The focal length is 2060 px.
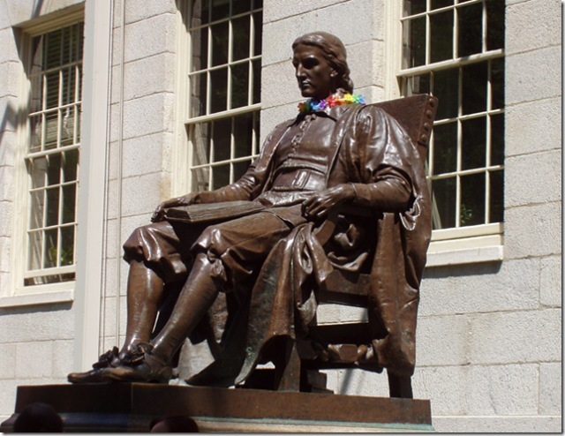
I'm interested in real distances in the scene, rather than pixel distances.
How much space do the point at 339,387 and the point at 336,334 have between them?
3.14 m

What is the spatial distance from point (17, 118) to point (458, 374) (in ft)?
23.9

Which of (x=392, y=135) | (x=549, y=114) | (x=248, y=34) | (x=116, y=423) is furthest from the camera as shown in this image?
(x=248, y=34)

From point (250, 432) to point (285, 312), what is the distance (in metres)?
0.67

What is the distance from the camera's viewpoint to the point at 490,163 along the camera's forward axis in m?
12.8

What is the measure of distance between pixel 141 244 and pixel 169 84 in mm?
6748

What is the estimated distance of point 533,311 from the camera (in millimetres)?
11942

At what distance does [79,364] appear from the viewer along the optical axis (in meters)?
16.3

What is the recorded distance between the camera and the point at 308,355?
9579 millimetres

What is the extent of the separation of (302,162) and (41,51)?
8.71 metres

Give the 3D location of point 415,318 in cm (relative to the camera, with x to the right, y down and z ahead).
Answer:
(65, 49, 1001)

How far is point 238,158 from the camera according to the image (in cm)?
1550

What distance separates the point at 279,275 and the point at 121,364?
989 millimetres

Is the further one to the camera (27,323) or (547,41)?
(27,323)

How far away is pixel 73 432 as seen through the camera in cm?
877

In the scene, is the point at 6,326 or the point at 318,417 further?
the point at 6,326

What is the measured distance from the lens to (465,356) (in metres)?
12.4

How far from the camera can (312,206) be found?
9.49 metres

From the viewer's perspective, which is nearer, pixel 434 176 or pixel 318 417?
pixel 318 417

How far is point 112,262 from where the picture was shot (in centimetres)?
1636

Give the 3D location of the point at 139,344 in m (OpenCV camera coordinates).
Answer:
(-0.62, 0.54, 8.86)

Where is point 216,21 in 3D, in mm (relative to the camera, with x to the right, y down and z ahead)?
(-518, -1548, 16235)

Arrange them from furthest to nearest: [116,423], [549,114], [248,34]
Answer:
[248,34]
[549,114]
[116,423]
